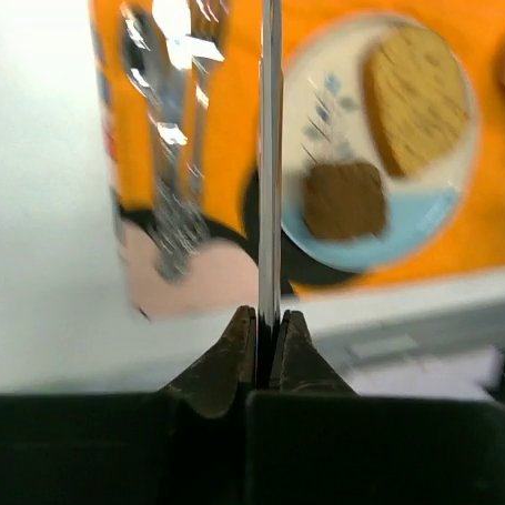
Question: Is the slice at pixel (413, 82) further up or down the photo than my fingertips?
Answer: Up

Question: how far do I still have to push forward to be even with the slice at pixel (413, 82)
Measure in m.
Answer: Roughly 0.245 metres

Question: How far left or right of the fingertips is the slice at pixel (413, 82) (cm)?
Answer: 9.9 centimetres to the right

